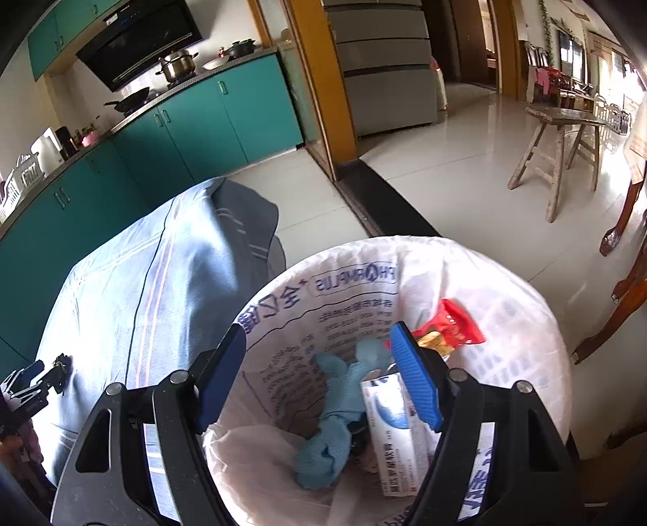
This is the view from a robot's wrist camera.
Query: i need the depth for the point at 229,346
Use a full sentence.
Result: The distance from the camera to the point at 229,346 is 0.093 m.
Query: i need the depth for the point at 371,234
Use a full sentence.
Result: The distance from the camera to the point at 371,234 is 0.926 m.
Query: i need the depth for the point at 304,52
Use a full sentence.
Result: The distance from the camera to the point at 304,52 is 0.745 m.
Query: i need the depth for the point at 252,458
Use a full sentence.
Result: The distance from the camera to the point at 252,458 is 0.139 m.
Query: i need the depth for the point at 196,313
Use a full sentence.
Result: The distance from the camera to the point at 196,313 is 0.202 m.
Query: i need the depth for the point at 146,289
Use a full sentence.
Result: The distance from the camera to the point at 146,289 is 0.249 m.
